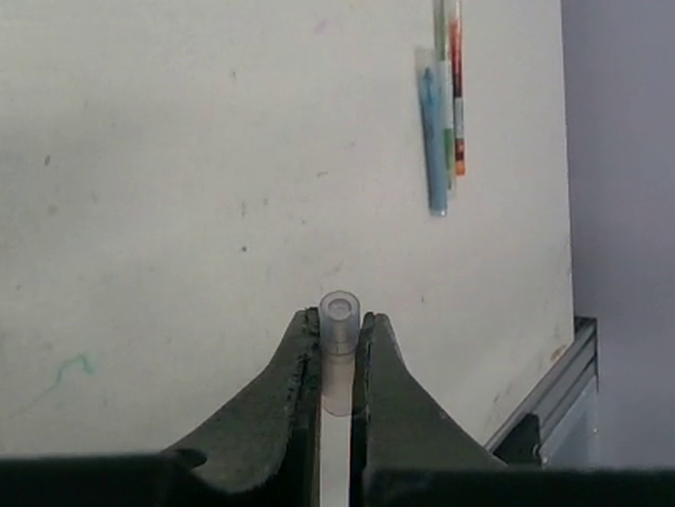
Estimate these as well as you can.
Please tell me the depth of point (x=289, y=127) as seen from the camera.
13.6 in

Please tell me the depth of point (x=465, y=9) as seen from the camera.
18.9 in

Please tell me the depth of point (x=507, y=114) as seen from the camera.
21.7 in

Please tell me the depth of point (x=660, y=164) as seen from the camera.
26.1 in

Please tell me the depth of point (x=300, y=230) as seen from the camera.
14.2 in

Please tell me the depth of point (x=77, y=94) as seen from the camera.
10.0 in

